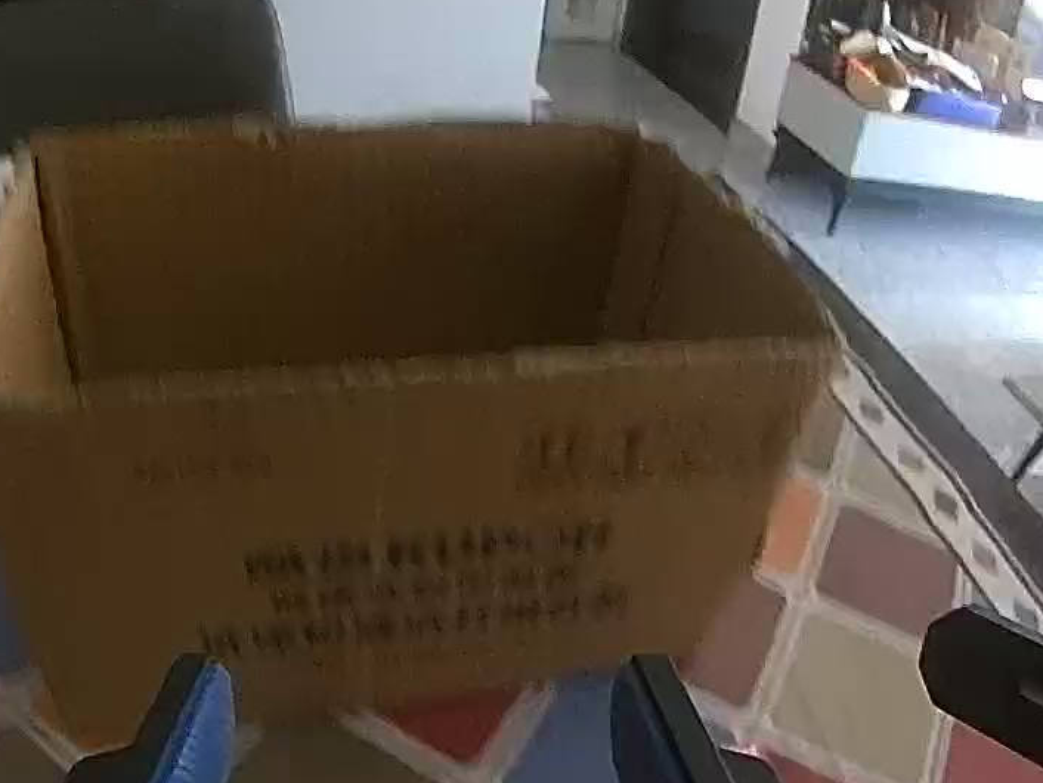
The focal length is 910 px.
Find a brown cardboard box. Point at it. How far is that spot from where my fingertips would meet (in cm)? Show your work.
Where the fingertips would meet: pixel (417, 681), depth ≈ 13.1 cm
Brown cardboard box: pixel (370, 415), depth ≈ 20.6 cm
Forward = object depth - fingertip depth = 20.6 - 13.1 = 7.5 cm
Right of the fingertips ≈ -1.1 cm
Down from the fingertips ≈ -4.1 cm
Straight-line distance = √(forward² + right² + down²) = √(7.5² + (-1.1)² + (-4.1)²) = 8.6 cm
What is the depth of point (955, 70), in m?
2.036
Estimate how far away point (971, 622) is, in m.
0.127
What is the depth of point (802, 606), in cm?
35.0
